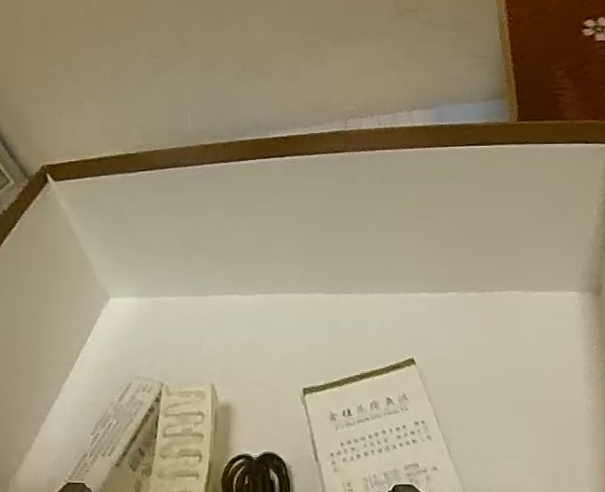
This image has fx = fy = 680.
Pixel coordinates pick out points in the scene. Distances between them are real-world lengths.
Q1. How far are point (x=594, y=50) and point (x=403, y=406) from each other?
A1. 0.213 metres

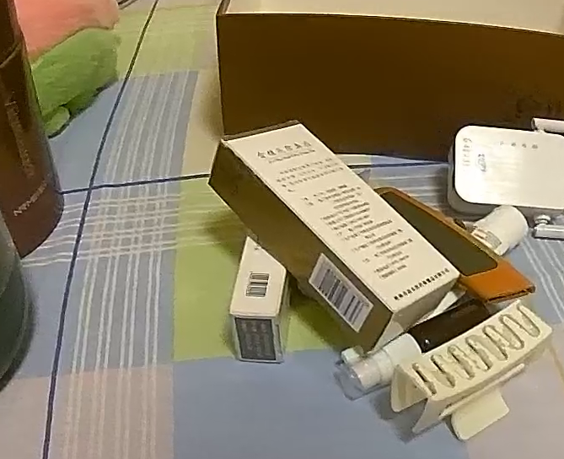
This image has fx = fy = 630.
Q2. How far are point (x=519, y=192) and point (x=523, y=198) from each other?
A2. 0.005 metres

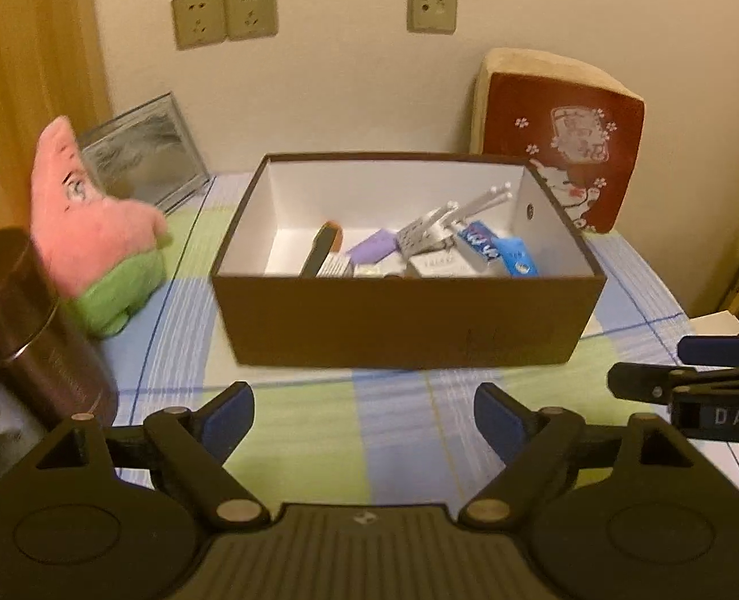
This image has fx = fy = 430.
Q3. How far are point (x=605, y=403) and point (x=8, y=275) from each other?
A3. 0.532 metres

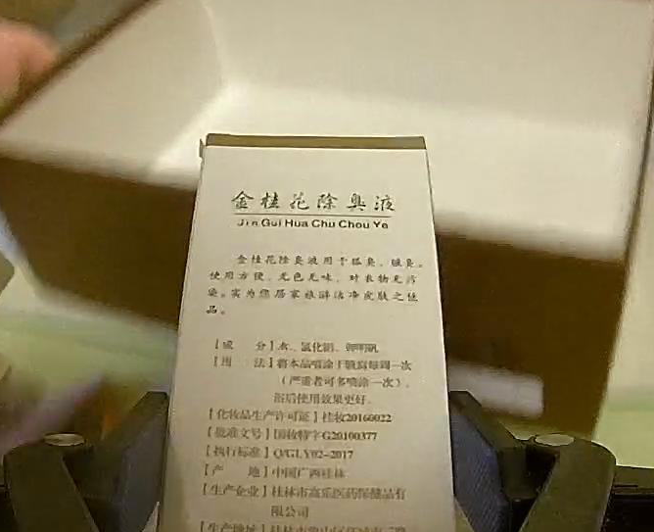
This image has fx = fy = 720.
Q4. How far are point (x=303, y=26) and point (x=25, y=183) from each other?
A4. 0.248 metres

